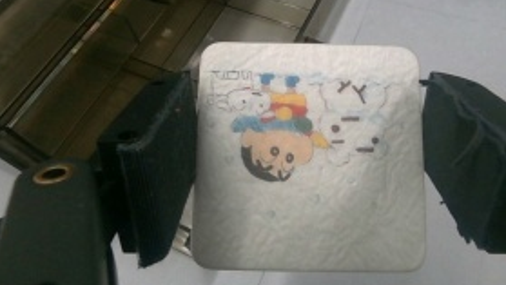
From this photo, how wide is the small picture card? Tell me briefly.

Around 5.0 cm, I'd say.

